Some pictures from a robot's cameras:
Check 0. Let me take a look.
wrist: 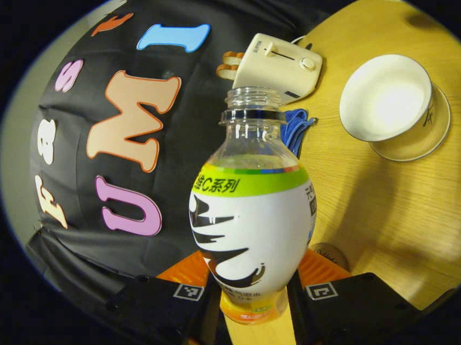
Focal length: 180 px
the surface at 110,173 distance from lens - 0.609 meters.
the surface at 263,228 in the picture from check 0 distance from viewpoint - 0.064 meters.
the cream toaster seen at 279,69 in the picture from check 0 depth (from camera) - 0.287 meters.
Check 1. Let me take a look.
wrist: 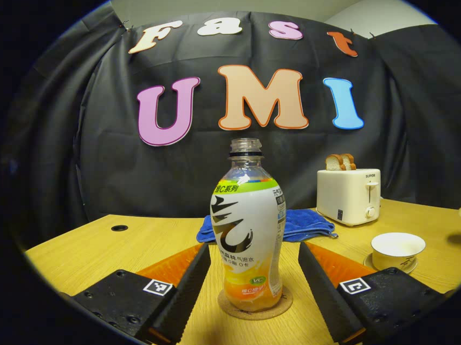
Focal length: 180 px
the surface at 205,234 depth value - 0.409 meters.
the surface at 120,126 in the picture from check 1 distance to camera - 0.640 meters.
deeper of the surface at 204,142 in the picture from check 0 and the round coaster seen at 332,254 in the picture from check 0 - The surface at 204,142 in the picture from check 0.
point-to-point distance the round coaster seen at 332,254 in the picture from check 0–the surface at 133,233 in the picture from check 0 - 0.785 meters.
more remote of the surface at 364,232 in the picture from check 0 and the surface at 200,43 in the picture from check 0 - The surface at 200,43 in the picture from check 0.
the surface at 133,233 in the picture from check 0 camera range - 0.661 meters.
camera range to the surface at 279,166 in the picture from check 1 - 0.693 meters.
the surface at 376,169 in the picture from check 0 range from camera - 0.137 meters.
